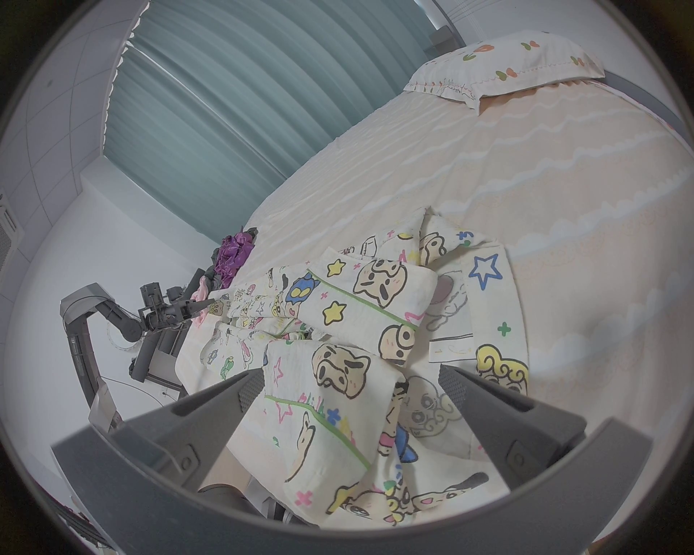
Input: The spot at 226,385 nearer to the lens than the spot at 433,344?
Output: Yep.
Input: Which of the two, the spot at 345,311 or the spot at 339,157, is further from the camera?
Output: The spot at 339,157.
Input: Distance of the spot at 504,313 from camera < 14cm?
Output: Yep.
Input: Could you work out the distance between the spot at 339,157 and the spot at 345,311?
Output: 65.2cm.
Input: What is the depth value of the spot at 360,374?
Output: 11.1cm.
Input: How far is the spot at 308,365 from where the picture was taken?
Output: 13.0cm.
